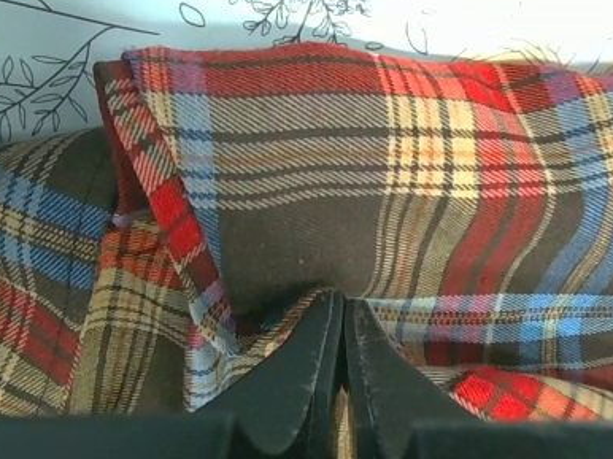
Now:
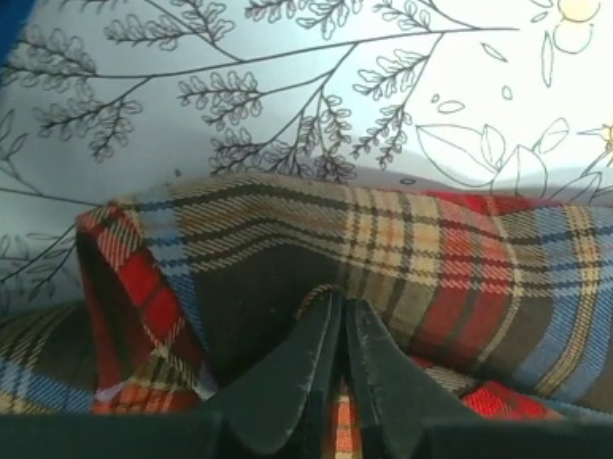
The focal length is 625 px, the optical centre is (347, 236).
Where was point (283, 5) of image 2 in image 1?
out of view
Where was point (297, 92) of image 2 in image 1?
out of view
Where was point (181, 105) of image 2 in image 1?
out of view
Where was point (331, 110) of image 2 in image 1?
out of view
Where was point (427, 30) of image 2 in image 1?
out of view
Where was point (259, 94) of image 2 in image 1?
out of view
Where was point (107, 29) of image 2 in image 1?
out of view
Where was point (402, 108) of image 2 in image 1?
out of view
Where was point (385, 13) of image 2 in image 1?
out of view
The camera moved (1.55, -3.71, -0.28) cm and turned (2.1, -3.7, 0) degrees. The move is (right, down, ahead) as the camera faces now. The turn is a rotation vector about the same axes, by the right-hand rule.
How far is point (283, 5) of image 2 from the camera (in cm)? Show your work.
Match in image 1: out of view, so can't triangulate
Estimated depth ≈ 13.7 cm
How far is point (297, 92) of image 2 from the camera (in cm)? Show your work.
Match in image 1: out of view, so can't triangulate
Estimated depth ≈ 14.7 cm
